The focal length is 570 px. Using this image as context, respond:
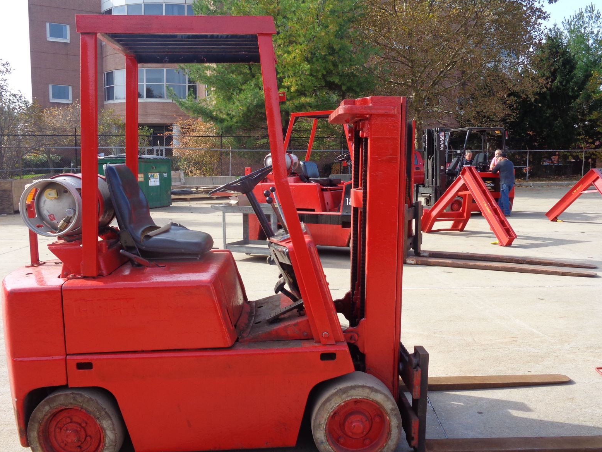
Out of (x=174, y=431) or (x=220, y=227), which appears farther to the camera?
(x=220, y=227)

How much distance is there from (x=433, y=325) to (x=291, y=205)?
134 inches

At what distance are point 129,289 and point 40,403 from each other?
84 cm

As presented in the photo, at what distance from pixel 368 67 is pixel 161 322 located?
21742 mm

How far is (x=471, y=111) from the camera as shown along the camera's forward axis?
2644cm

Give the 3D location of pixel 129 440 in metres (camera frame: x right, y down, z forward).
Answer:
(-1.08, 1.35, 3.58)

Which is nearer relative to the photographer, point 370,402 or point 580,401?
point 370,402

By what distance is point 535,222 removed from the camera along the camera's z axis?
594 inches

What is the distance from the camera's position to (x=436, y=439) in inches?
141

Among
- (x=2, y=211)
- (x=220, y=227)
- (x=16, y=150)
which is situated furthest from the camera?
(x=16, y=150)

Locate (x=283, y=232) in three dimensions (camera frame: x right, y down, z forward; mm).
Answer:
(-120, 50, 4003)

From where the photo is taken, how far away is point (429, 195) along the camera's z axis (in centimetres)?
1640

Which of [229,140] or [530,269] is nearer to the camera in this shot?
[530,269]

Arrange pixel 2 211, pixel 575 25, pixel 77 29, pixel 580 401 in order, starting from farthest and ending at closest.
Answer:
pixel 575 25 > pixel 2 211 > pixel 580 401 > pixel 77 29

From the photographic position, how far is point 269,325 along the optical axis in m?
3.47

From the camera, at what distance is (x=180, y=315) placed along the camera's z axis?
307cm

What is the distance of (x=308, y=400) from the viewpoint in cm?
336

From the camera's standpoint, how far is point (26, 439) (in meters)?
3.19

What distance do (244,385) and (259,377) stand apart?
0.31 ft

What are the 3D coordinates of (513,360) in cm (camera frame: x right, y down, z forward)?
(188, 119, 500)

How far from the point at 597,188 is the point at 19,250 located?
13245 millimetres

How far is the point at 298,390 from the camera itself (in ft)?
10.4

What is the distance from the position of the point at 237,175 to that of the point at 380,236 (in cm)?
2385
